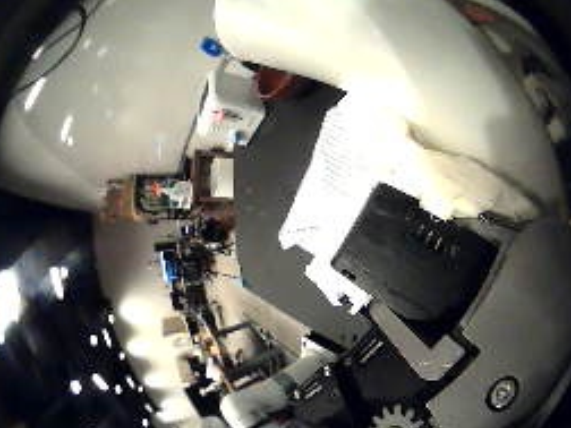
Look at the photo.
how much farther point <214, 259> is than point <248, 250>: 3351 millimeters
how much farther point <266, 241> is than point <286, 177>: 83 millimeters
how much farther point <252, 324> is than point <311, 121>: 1988 millimeters
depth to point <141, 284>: 4489 millimeters
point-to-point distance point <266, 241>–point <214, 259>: 3981 millimeters
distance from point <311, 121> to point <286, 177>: 152 millimeters
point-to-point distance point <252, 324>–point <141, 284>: 4929 millimeters
